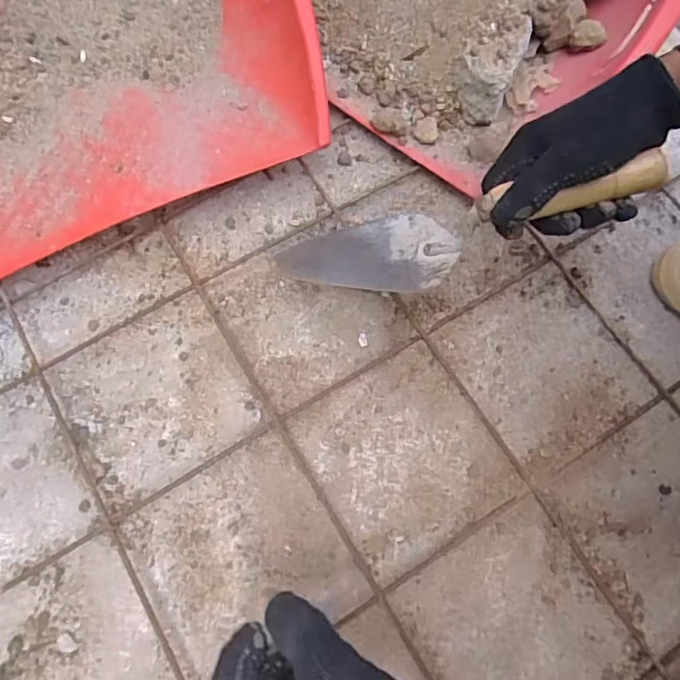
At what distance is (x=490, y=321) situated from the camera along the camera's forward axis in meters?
0.527

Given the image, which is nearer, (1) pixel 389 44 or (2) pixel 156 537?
(2) pixel 156 537

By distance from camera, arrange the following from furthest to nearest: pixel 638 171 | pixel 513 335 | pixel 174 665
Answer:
pixel 513 335 > pixel 174 665 > pixel 638 171

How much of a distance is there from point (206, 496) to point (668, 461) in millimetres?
396

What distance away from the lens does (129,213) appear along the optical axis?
508 mm

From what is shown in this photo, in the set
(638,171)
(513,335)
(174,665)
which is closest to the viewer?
(638,171)

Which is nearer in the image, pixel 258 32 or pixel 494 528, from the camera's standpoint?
pixel 494 528

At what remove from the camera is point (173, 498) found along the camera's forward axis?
489 millimetres

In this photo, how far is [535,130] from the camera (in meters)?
0.413

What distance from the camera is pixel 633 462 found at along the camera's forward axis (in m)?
0.489

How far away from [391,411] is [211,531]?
0.591 feet

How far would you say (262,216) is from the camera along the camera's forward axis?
56.7cm

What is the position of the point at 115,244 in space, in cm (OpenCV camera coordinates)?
(-21.8, -9.6, 55.4)

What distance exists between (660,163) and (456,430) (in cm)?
26.4

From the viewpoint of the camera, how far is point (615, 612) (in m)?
0.456

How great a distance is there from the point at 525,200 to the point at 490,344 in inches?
6.47

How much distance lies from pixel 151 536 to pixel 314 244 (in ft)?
0.908

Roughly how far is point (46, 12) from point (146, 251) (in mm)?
288

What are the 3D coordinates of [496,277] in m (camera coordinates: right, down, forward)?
(0.152, -0.062, 0.538)

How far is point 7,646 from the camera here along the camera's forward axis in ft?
1.533

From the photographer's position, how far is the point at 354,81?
568 mm

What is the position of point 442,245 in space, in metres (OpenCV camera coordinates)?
(0.086, -0.080, 0.461)
